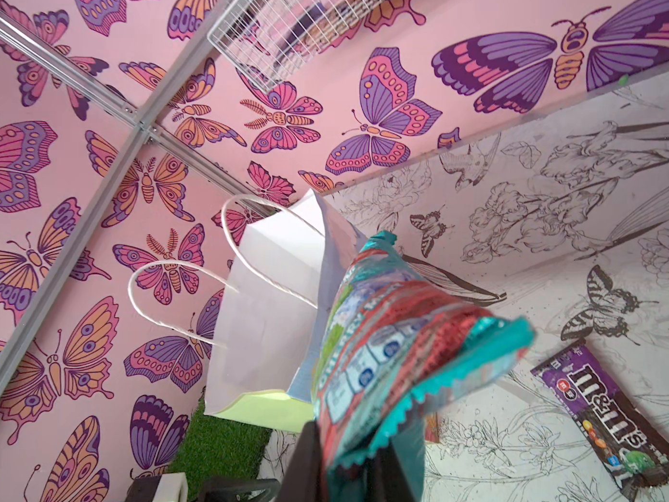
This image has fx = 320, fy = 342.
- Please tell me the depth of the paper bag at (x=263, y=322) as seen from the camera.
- 39.8 cm or so.
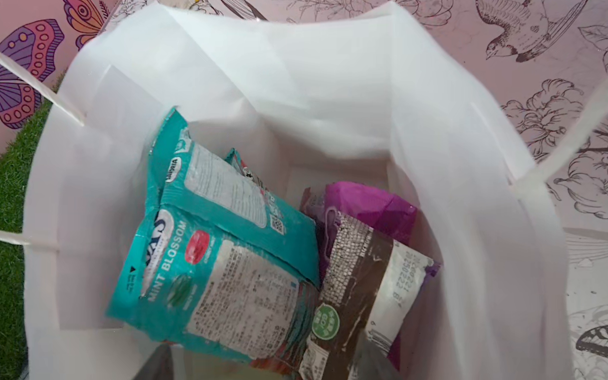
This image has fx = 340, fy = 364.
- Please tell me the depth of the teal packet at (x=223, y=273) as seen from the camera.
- 18.5 cm or so.
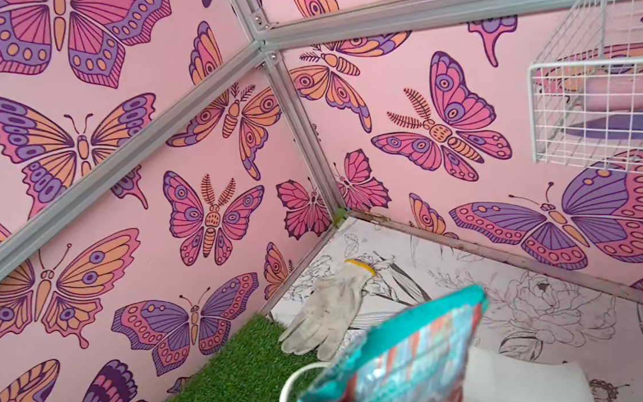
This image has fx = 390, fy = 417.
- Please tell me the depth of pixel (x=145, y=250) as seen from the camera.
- 64.9 cm or so.
